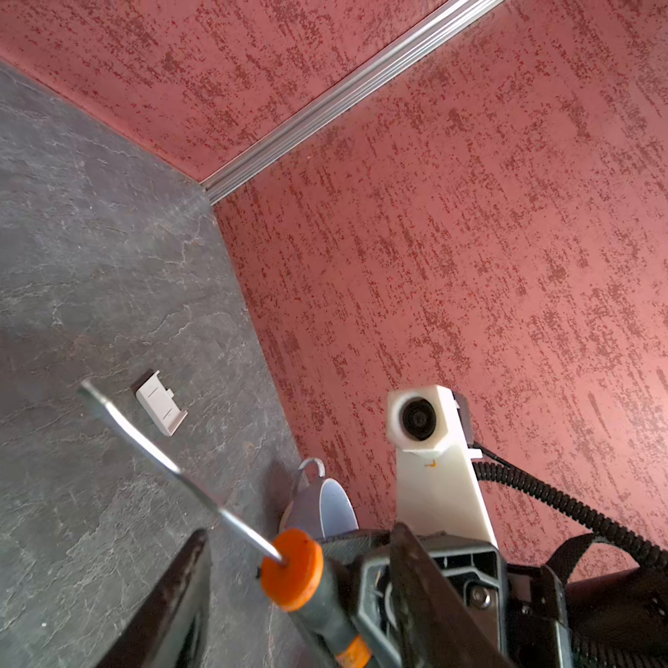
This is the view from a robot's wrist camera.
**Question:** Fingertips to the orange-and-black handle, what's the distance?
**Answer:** Distance is 0.015 m.

